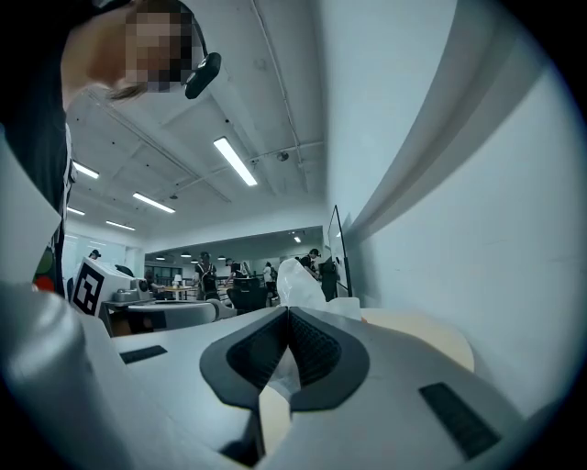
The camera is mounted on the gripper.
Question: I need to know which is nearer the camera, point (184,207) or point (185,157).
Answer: Point (185,157).

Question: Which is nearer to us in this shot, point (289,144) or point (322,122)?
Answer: Point (322,122).

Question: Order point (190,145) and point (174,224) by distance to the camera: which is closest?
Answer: Point (190,145).

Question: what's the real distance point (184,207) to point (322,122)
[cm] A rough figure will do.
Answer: Around 495cm.

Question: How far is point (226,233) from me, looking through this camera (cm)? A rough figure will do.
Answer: Around 391cm.

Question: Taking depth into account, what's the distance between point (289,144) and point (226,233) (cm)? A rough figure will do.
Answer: Around 298cm.

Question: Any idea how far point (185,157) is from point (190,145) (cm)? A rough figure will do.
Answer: Around 36cm.

